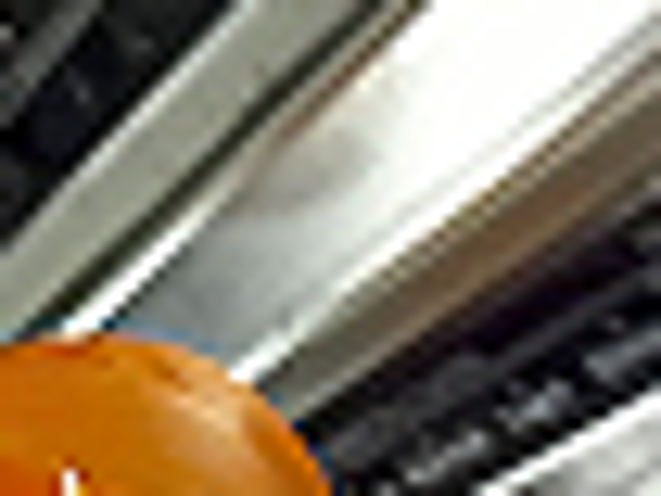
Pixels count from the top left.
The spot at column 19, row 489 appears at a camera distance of 15 cm.
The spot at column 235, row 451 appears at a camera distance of 13 cm.
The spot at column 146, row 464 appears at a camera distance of 11 cm.
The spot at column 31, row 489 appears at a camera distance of 15 cm.
